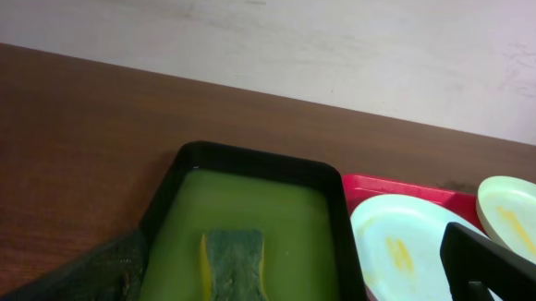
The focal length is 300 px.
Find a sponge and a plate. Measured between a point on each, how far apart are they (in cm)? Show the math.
Sponge: at (231, 248), depth ~ 25.8 cm
Plate: at (534, 222), depth ~ 41.3 cm
Offset across the image ~ 38.9 cm
Depth offset = 41.3 - 25.8 = 15.5 cm
Distance = sqrt(offset across the image**2 + depth offset**2) = sqrt(38.9**2 + 15.5**2) = 41.9 cm
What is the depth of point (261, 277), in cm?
24.6
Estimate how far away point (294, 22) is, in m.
0.561
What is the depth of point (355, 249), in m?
0.275
